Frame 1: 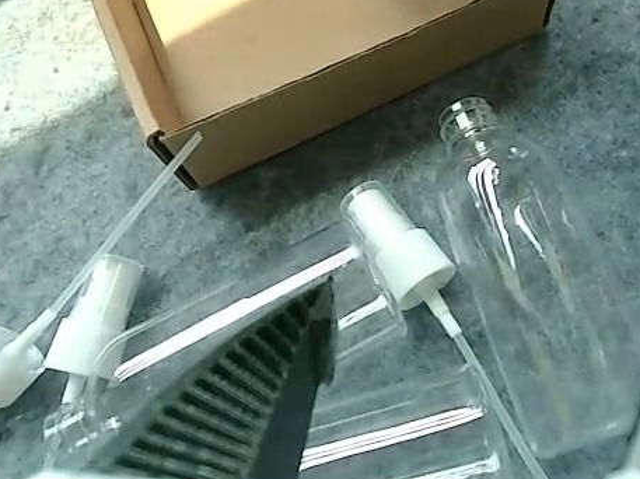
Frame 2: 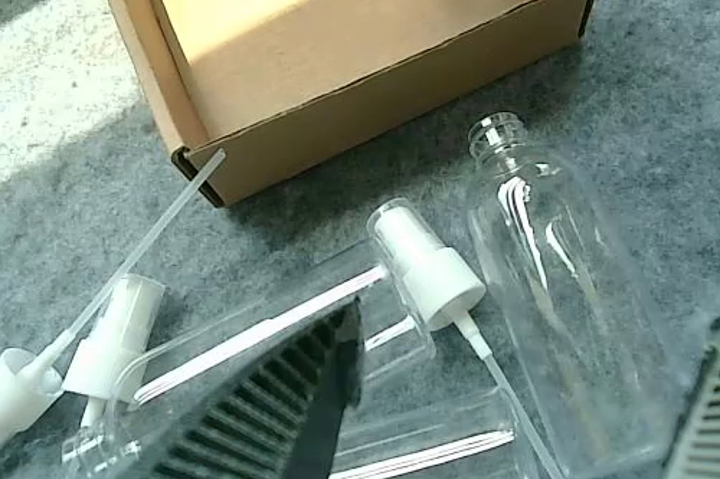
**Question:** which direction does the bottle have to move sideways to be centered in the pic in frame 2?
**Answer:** Left.

